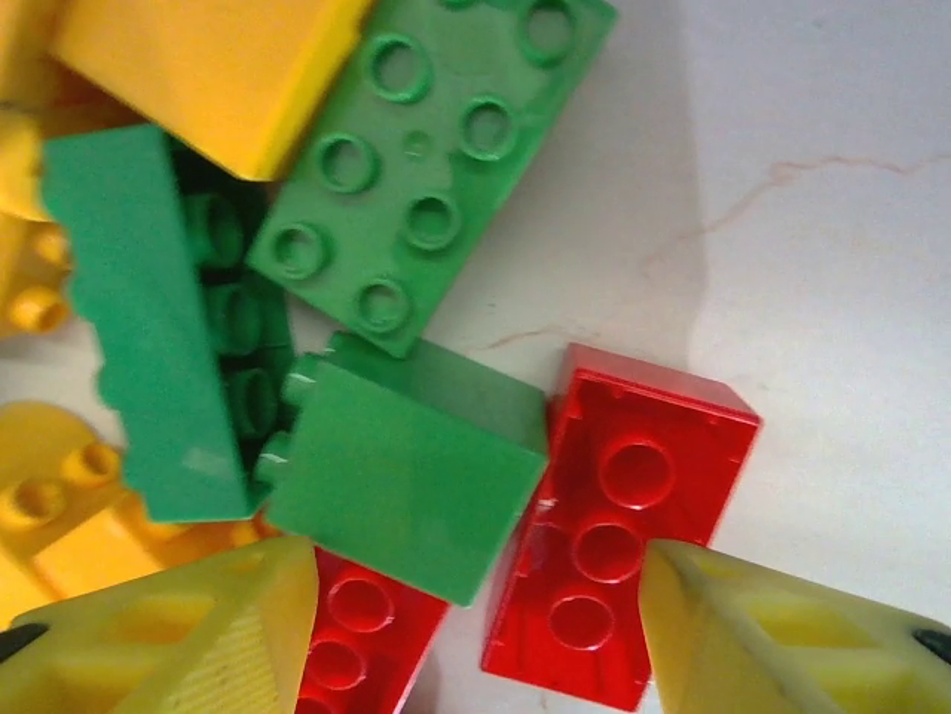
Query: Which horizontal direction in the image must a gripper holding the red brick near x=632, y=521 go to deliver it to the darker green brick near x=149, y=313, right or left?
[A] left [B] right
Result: A
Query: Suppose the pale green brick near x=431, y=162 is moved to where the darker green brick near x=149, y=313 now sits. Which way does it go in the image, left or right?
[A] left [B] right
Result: A
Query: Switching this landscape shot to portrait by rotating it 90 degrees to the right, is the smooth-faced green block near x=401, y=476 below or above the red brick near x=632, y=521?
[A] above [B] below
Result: A
